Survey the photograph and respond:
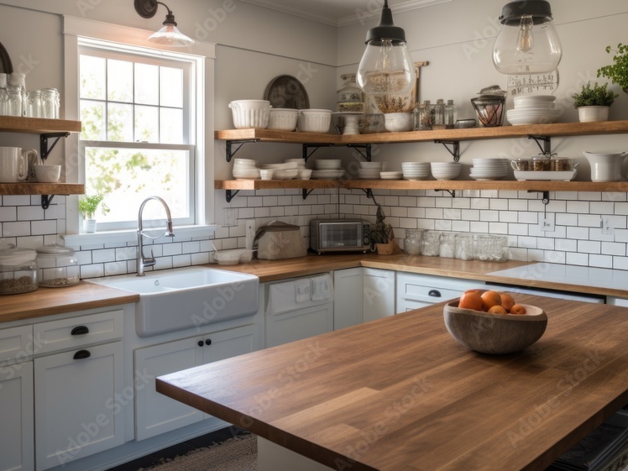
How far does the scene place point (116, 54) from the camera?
163 inches

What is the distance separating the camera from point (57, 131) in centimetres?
357

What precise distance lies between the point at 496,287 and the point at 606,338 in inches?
62.6

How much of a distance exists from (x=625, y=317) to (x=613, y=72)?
5.66ft

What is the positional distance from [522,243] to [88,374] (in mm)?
3026

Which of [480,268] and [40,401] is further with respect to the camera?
[480,268]

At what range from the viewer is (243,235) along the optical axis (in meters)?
4.97

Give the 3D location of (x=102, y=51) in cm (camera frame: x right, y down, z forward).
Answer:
(-131, -113, 407)

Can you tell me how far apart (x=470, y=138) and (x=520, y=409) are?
3103mm

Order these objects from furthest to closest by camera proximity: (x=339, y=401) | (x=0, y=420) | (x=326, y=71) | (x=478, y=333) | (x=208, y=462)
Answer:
(x=326, y=71)
(x=208, y=462)
(x=0, y=420)
(x=478, y=333)
(x=339, y=401)

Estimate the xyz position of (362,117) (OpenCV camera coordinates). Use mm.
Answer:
(396, -963, 5389)

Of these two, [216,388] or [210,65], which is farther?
[210,65]

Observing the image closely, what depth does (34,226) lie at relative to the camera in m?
3.74

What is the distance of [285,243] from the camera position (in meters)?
4.97

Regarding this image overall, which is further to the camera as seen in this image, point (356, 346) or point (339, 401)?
point (356, 346)

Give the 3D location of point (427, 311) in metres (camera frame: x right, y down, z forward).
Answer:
(0.52, 0.35, 3.00)

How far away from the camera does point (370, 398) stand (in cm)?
184

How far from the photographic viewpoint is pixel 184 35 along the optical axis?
13.4ft

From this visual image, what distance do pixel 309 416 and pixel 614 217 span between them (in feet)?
10.6

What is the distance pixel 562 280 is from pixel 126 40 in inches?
118

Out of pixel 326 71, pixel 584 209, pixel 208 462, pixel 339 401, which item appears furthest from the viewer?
pixel 326 71

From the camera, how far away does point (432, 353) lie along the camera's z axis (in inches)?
90.7

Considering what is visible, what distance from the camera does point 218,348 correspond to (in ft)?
13.0
